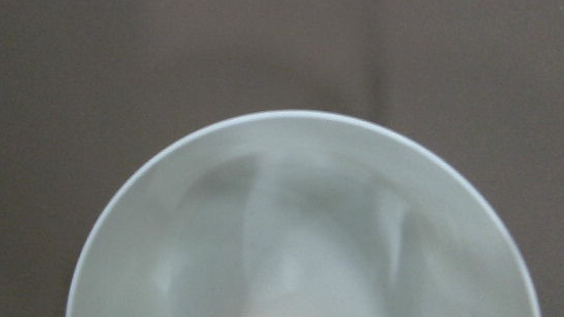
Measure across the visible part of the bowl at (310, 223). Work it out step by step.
Physical size ≈ 10.8 cm
Opposite edges: (87, 238), (511, 238)
Apparent size = 511 - 87 = 424 px
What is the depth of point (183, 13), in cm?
17.2
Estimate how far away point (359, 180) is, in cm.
16.0
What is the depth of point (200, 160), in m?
0.15
